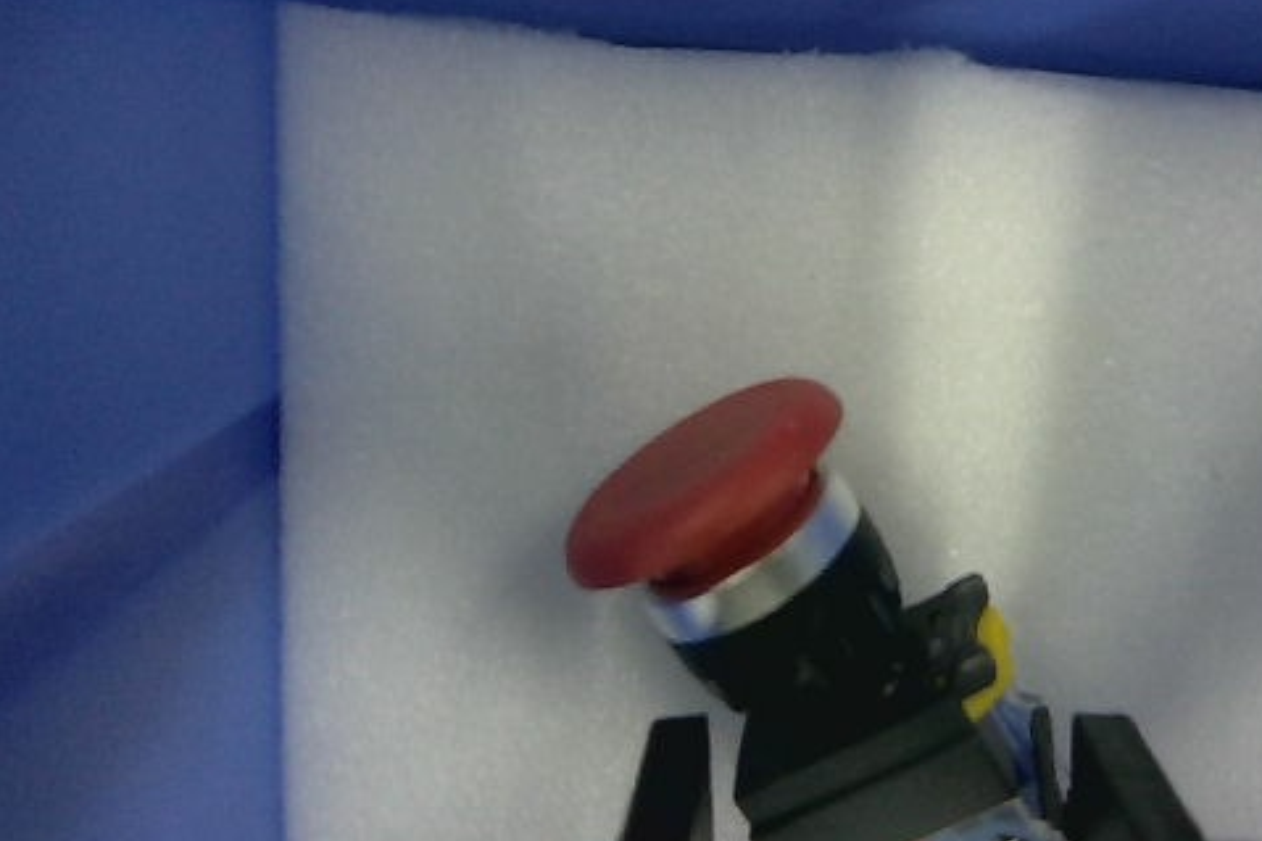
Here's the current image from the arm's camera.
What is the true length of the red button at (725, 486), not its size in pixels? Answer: about 3.8 centimetres
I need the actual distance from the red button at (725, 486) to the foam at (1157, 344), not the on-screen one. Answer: about 6.7 centimetres
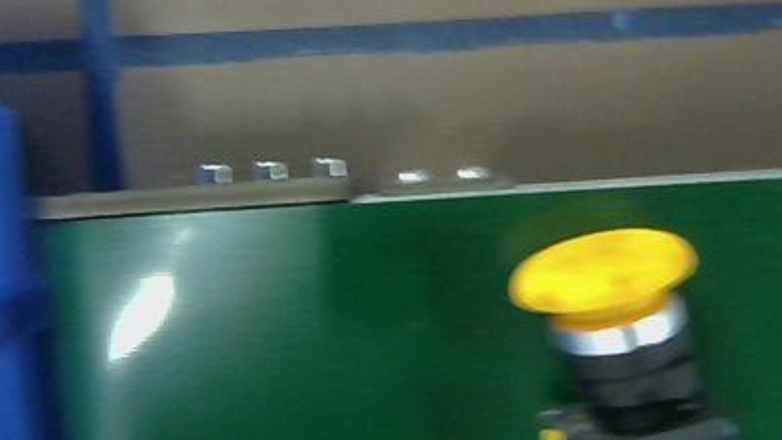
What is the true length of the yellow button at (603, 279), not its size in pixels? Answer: about 4.6 centimetres
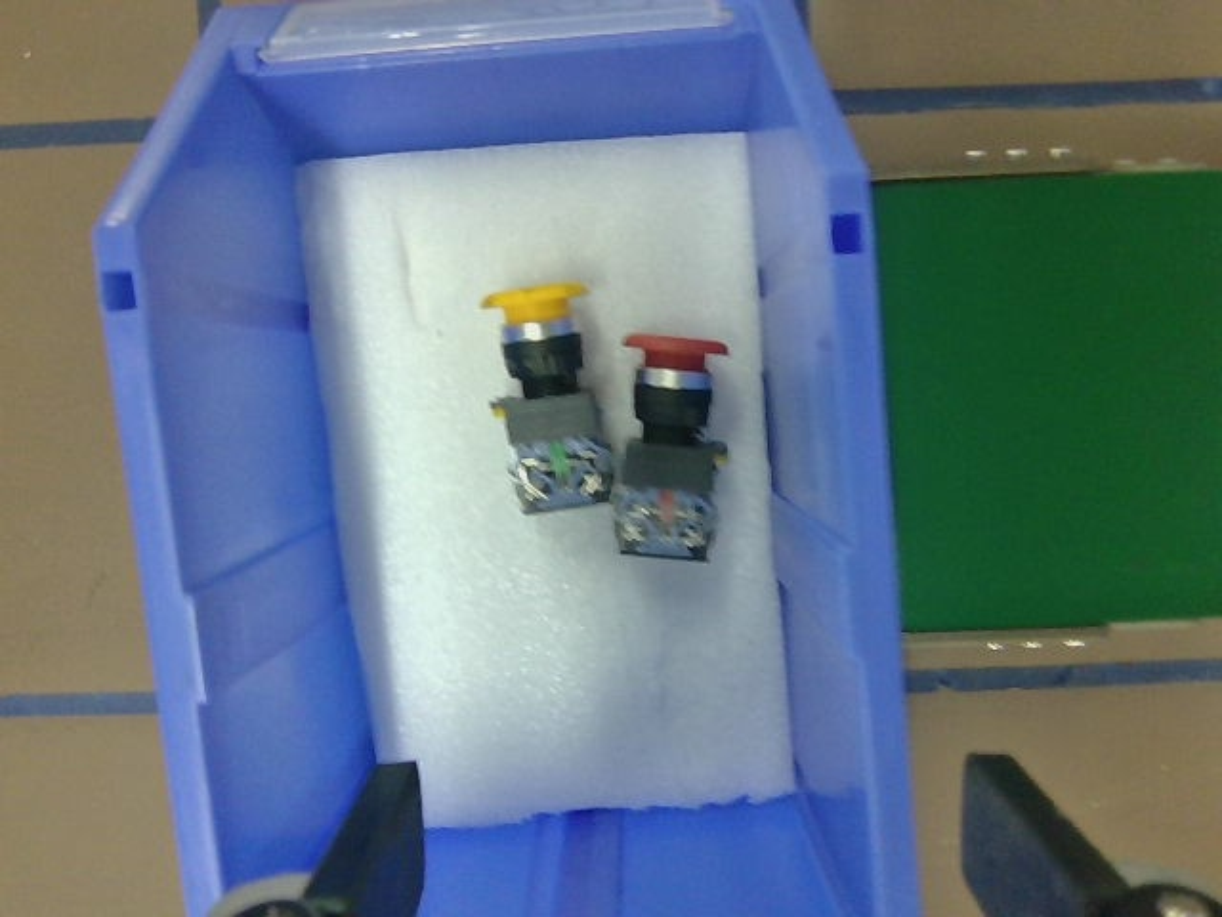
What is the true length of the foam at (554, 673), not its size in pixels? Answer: about 25.9 centimetres
